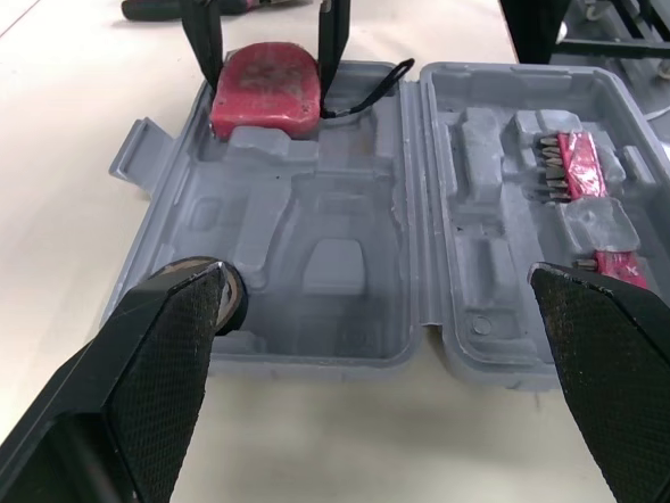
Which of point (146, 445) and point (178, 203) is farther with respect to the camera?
point (178, 203)

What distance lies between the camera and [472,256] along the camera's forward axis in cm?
20.0

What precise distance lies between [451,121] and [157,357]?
0.225 m

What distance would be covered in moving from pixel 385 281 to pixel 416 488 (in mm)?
80

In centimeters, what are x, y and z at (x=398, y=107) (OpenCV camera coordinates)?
(3.6, -8.2, 25.4)

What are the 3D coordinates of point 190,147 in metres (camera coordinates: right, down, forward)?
(-0.077, -0.055, 0.236)

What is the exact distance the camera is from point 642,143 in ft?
0.759

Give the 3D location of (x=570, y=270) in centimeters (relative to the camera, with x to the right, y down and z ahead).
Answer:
(4.9, 0.4, 9.3)

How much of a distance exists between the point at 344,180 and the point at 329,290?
68 millimetres

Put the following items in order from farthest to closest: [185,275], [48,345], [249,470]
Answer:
1. [48,345]
2. [249,470]
3. [185,275]

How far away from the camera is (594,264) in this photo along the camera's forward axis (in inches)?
7.55

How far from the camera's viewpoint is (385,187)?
0.749 feet

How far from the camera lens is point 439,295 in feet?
0.577

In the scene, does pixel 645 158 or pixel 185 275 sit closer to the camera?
pixel 185 275

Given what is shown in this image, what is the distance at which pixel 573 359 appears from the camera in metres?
0.085

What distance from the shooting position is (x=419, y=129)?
238mm

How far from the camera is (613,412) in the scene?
2.87 inches

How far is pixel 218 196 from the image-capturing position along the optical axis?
22.5cm

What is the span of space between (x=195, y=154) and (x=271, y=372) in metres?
0.133

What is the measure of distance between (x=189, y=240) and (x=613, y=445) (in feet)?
0.589

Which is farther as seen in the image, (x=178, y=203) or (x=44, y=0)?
(x=44, y=0)

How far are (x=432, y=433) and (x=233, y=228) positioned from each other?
12.4 centimetres

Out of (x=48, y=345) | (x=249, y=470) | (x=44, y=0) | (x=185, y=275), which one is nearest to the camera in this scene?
(x=185, y=275)
